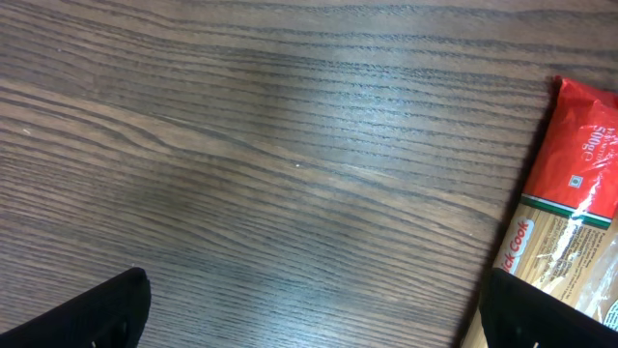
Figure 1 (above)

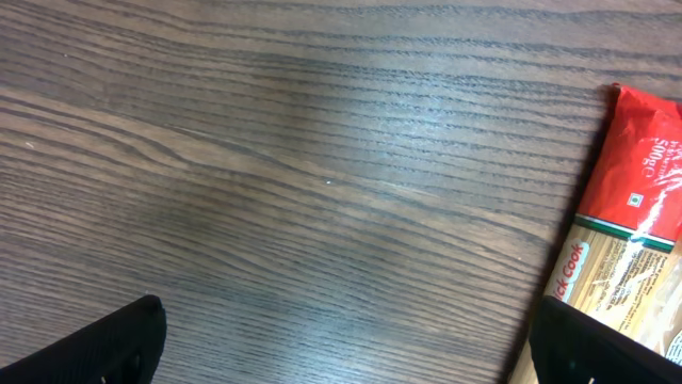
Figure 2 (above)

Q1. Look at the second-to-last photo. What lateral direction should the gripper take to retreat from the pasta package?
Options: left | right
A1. left

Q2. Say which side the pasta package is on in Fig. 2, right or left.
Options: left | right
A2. right

